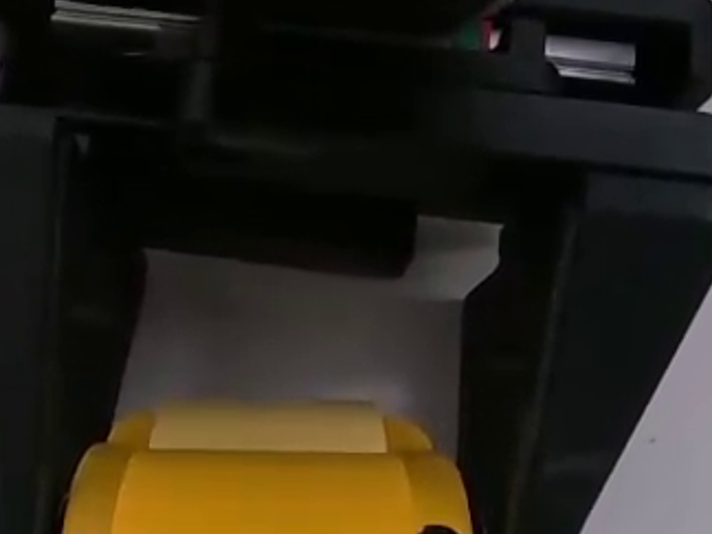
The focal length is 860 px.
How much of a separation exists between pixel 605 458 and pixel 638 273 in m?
0.024

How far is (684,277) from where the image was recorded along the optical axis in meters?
0.108

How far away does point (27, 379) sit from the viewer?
0.353 ft

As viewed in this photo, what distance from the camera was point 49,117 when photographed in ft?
0.349

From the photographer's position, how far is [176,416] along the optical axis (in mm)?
111

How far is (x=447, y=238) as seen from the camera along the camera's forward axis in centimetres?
17.9

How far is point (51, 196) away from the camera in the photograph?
0.348 ft

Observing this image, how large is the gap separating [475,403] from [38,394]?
68 mm

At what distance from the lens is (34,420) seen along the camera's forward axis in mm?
108

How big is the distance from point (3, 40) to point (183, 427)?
0.057 m

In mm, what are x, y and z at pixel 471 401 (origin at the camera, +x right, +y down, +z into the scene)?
(19, 22, 145)

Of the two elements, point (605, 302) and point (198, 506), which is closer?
point (198, 506)

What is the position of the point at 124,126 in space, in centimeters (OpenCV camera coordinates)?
(-3.1, -1.9, 11.2)

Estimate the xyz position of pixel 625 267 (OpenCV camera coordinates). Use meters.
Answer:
(0.032, 0.000, 0.108)

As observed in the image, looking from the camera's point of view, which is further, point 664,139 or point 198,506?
point 664,139

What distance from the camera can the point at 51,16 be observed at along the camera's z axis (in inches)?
4.40

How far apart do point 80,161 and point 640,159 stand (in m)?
0.072

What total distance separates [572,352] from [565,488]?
1.8cm

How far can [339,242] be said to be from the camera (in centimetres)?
15.8

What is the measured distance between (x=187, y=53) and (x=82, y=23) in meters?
0.016

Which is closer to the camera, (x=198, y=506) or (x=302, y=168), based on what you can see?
(x=198, y=506)
